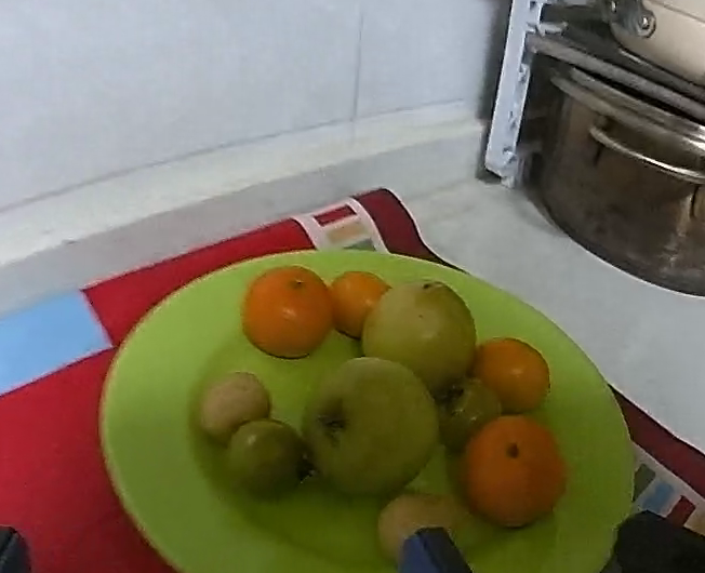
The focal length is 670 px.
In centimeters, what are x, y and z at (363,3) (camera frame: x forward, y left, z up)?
(37.5, -1.3, 17.0)

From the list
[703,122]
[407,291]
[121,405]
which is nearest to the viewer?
[121,405]

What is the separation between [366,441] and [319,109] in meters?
0.236

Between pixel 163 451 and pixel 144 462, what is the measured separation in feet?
0.033

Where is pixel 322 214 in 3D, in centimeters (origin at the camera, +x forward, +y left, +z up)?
(37.7, 1.6, 4.1)

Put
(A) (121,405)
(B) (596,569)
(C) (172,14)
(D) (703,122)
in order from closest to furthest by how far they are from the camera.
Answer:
(B) (596,569) → (A) (121,405) → (C) (172,14) → (D) (703,122)

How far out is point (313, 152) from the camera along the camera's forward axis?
0.396 m

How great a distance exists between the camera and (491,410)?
0.853 ft

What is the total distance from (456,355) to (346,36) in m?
0.212

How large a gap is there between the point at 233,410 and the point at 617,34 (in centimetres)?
37.0

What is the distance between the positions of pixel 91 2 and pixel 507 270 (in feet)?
0.915

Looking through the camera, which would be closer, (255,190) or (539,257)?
(255,190)

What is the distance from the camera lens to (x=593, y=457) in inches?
10.19

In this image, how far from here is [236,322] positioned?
30.4 cm

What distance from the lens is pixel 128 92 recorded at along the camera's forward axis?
299mm

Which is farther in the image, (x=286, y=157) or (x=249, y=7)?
(x=286, y=157)

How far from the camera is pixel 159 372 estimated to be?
0.265 metres

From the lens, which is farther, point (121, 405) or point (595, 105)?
point (595, 105)

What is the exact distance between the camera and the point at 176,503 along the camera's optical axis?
0.213 m

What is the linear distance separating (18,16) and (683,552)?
29.9 cm

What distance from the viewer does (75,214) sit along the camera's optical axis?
0.303 metres

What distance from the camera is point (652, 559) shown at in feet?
0.446

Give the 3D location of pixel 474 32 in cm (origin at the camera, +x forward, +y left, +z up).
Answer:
(45.9, -9.5, 18.5)
